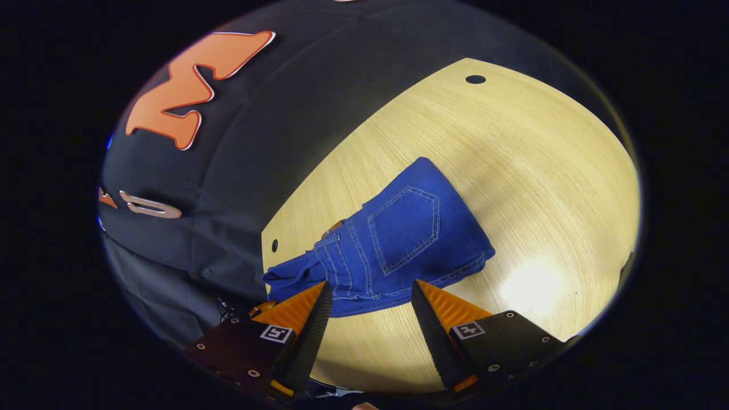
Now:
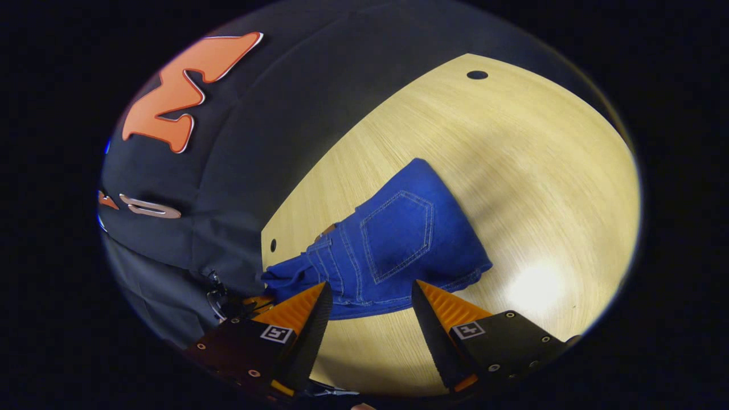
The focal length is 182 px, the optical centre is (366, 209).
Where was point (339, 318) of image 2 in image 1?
[346, 314]
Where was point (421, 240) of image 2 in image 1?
[429, 230]
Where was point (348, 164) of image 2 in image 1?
[352, 164]
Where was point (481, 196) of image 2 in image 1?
[482, 192]
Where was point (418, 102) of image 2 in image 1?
[419, 105]
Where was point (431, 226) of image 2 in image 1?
[438, 218]
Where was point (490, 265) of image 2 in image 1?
[493, 252]
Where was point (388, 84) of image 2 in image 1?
[391, 88]
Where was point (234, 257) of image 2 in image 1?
[234, 258]
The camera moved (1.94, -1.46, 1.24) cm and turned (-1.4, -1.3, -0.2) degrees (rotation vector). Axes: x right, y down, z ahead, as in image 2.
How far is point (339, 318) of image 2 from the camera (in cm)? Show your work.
Match in image 1: (346, 314)
Lens distortion: too large to triangulate
Depth ~ 29.0 cm
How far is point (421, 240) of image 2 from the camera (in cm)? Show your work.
Match in image 1: (429, 230)
Lens distortion: small
Corrected for the turn = (429, 230) rotated by (1.4, 1.3, 0.2) degrees = (433, 226)
Shift in y = 226 - 240 = -14 px
Pixels from centre = 226 - 209 = 17 px
Depth = (focal length * move down - pixels from centre * move ahead) / shift = (182 * (-1.46) - 17 * 1.24) / (-14) = (-265.72 - 21.08) / (-14) = -286.8 / (-14) = 20.5 cm
